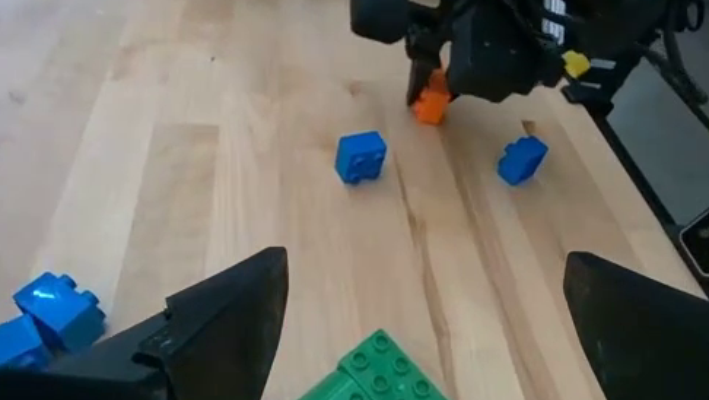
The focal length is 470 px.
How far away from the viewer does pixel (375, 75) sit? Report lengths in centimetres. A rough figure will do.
47
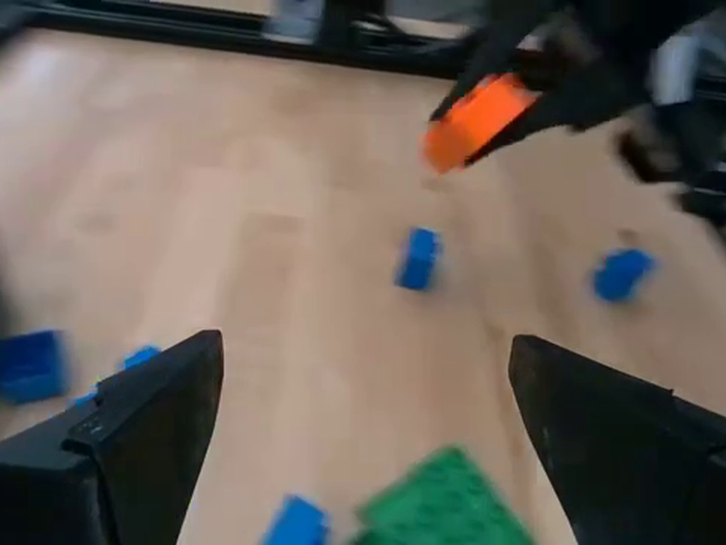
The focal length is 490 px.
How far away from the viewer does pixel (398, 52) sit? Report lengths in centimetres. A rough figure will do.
59
